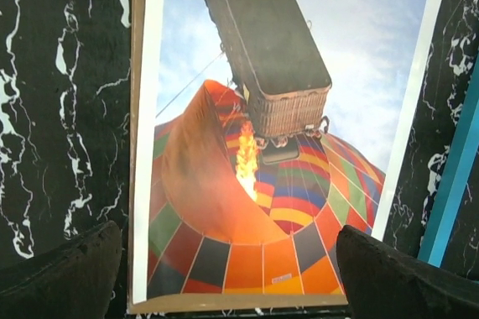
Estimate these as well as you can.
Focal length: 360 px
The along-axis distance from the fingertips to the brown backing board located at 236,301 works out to 9 centimetres.
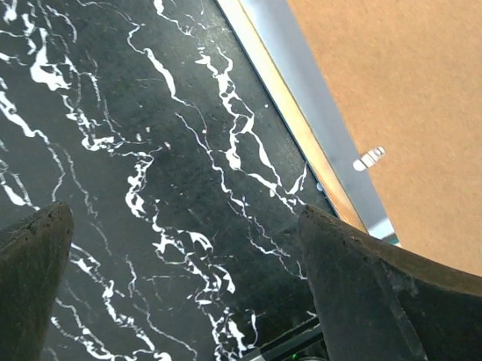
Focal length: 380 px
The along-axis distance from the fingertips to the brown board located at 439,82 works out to 9 centimetres.
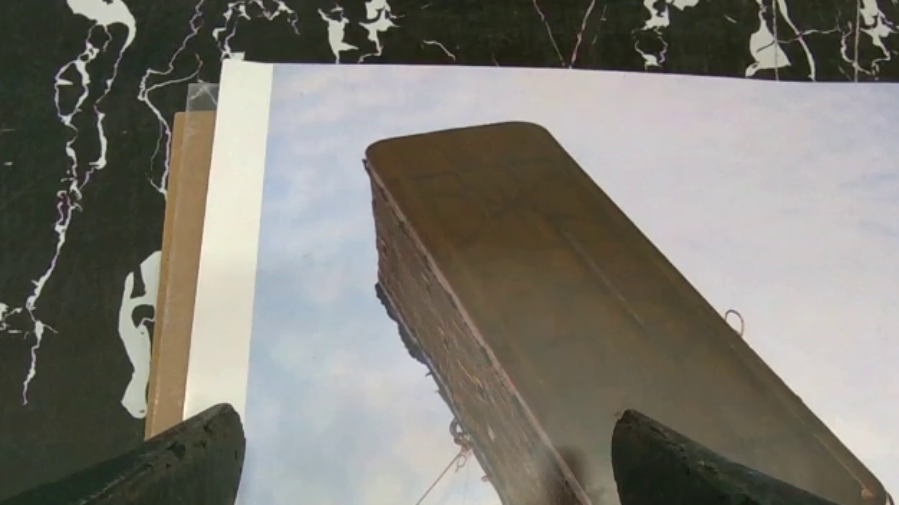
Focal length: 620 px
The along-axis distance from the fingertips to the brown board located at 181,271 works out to 5 centimetres.
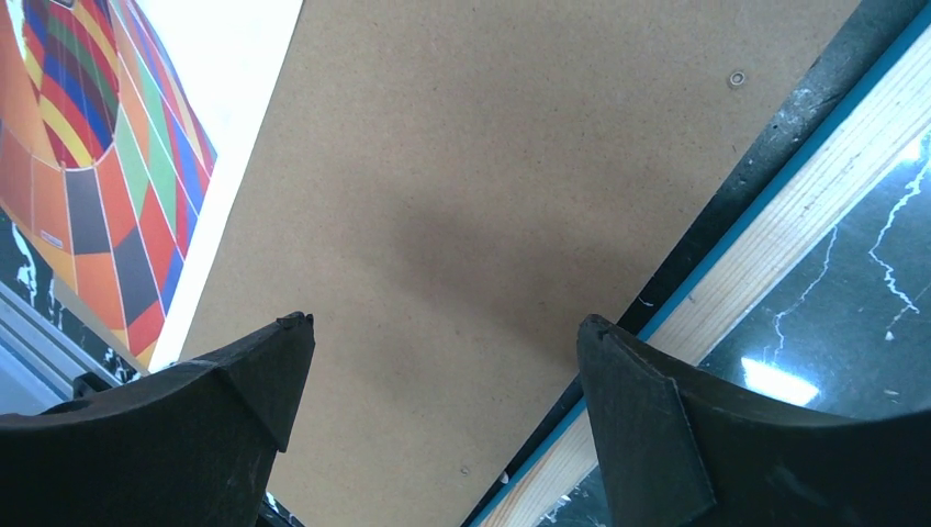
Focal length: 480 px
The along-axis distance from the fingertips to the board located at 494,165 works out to 5 centimetres.
